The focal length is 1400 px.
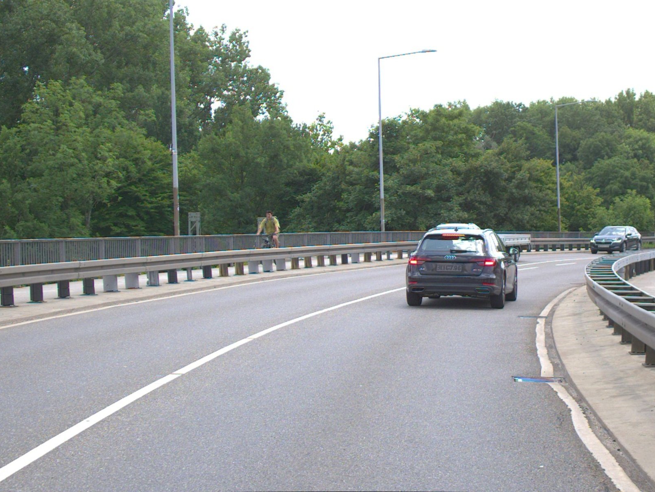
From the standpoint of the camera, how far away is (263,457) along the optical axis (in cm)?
917

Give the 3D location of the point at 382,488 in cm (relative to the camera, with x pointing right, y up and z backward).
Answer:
(32, -139, -812)

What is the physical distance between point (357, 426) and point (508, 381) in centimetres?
369

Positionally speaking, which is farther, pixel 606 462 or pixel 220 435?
pixel 220 435

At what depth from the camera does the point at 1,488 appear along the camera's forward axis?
309 inches

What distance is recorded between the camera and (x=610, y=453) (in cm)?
936

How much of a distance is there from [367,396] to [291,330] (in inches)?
287

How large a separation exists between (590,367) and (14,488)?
7.93 metres

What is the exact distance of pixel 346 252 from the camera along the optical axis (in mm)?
44858

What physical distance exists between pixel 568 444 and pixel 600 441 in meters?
0.24

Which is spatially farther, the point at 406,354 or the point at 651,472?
the point at 406,354

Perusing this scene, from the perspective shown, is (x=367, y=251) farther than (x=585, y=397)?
Yes

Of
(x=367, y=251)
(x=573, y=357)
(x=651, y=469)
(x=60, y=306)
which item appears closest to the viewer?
(x=651, y=469)

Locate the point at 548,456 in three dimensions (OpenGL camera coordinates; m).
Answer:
(1.50, -1.42, -9.52)

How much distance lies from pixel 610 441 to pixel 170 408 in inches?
140

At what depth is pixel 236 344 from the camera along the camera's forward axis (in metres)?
17.3

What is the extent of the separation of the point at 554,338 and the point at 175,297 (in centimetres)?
1044

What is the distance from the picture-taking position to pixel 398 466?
8899 mm

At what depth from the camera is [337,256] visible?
145ft

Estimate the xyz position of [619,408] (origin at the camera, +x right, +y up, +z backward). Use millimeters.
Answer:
(2380, -1312, -11400)

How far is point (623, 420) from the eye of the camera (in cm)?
1073

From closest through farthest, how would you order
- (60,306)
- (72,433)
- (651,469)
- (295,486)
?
1. (295,486)
2. (651,469)
3. (72,433)
4. (60,306)

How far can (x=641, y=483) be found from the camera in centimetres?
830
